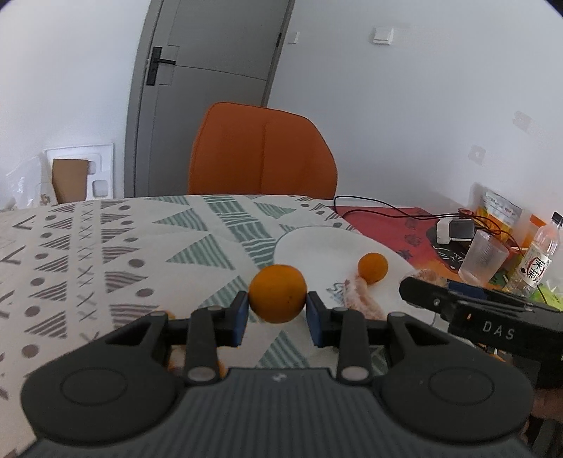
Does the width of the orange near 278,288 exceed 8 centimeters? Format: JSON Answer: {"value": false}
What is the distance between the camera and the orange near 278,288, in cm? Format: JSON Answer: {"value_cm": 13.6}
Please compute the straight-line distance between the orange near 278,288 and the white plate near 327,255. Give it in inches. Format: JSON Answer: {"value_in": 8.7}
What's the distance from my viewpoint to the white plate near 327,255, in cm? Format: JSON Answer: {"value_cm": 34.7}
